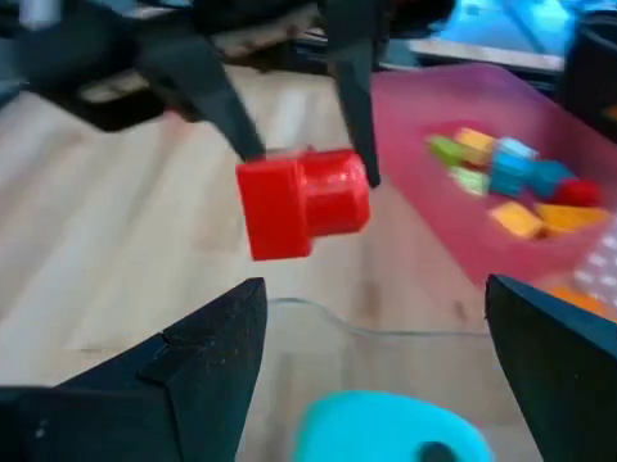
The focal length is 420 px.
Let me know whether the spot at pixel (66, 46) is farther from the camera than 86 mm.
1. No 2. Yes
2

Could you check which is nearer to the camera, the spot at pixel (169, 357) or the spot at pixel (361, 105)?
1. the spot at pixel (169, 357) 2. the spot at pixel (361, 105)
1

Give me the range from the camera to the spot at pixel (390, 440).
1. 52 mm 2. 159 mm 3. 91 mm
2

